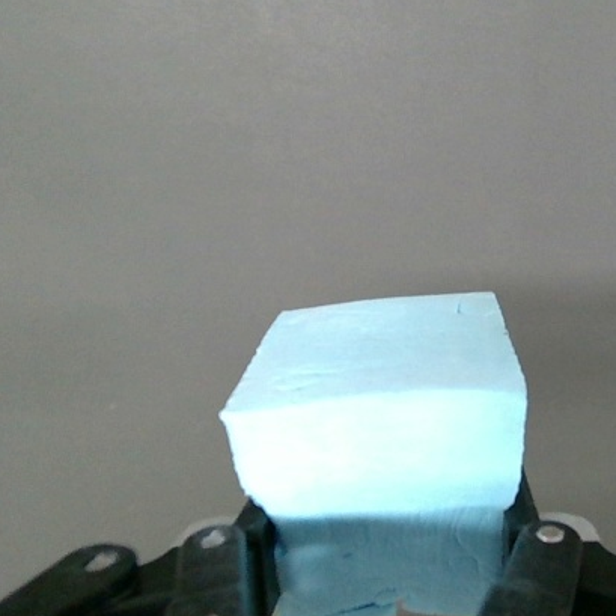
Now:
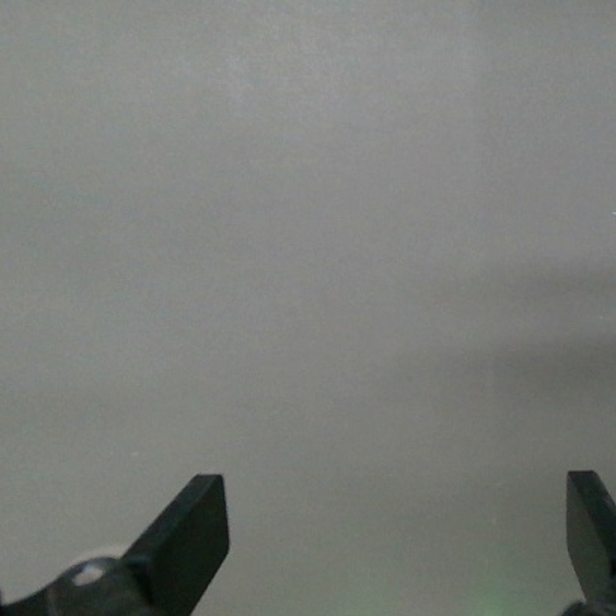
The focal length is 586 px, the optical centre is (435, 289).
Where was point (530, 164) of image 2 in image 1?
[577, 114]
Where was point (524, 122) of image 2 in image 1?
[575, 67]
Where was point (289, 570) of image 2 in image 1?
hidden
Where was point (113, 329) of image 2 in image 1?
[99, 263]
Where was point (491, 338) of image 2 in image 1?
[518, 299]
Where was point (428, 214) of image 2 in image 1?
[463, 159]
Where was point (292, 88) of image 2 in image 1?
[327, 5]
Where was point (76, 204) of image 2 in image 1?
[66, 116]
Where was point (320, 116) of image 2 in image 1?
[354, 40]
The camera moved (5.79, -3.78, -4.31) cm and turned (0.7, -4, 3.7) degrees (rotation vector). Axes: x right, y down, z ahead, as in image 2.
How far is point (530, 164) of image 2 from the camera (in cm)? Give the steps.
Match in image 1: (577, 114)
Lens distortion: small
Without the rotation = (577, 114) rotated by (-0.7, 4, -3.7) degrees = (609, 108)
Shift in x = 609 - 530 = 79 px
Pixels from centre = 609 - 435 = 174 px
Depth = (focal length * move right - pixels from centre * move ahead) / shift = (586 * 5.79 - 174 * (-4.31)) / 79 = (3392.94 - (-749.94)) / 79 = 4142.88 / 79 = 52.4 cm
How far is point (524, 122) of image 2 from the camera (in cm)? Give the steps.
Match in image 1: (575, 67)
Lens distortion: small
Without the rotation = (575, 67) rotated by (-0.7, 4, -3.7) degrees = (604, 61)
Shift in x = 604 - 524 = 80 px
Pixels from centre = 604 - 435 = 169 px
Depth = (focal length * move right - pixels from centre * move ahead) / shift = (586 * 5.79 - 169 * (-4.31)) / 80 = (3392.94 - (-728.39)) / 80 = 4121.33 / 80 = 51.5 cm
